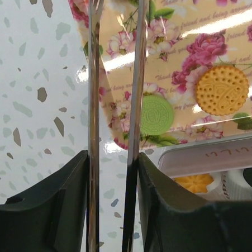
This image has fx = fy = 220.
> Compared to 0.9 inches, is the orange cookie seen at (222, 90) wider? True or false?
true
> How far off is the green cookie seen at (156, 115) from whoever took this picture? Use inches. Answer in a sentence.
The depth of the green cookie seen at (156, 115) is 9.1 inches.
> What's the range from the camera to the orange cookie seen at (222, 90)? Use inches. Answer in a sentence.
Looking through the camera, the orange cookie seen at (222, 90) is about 8.0 inches away.
